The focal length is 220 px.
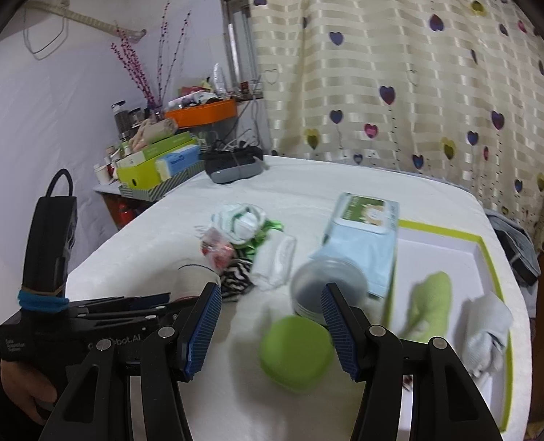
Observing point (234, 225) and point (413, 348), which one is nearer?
point (413, 348)

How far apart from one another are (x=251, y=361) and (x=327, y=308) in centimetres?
12.8

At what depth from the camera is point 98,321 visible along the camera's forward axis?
0.09 metres

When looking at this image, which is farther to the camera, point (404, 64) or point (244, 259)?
point (404, 64)

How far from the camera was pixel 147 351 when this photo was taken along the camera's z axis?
0.06 metres

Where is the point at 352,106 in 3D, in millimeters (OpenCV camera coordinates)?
(252, -362, 605)

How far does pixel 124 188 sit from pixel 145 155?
0.453 feet

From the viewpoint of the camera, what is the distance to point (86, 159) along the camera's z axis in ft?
2.68

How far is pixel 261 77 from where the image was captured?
1.921 feet

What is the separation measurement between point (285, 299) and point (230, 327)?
7.0cm

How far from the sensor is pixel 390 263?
0.20 m

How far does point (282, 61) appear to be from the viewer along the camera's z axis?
0.55 metres

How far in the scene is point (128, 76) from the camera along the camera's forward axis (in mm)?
832

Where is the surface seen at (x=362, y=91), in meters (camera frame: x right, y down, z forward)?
(0.282, -0.409, 0.579)

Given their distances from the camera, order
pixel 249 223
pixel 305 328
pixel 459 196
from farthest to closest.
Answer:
pixel 459 196
pixel 249 223
pixel 305 328

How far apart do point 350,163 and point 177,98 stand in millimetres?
735

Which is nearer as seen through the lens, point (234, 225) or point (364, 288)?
point (364, 288)

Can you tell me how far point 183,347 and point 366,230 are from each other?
20.7 cm

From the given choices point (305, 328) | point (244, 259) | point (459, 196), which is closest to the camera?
point (305, 328)

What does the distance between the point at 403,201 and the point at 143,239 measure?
1.682ft

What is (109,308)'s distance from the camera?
0.15m

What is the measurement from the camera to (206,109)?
0.73m

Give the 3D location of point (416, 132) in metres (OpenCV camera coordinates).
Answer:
(0.432, -0.270, 0.531)
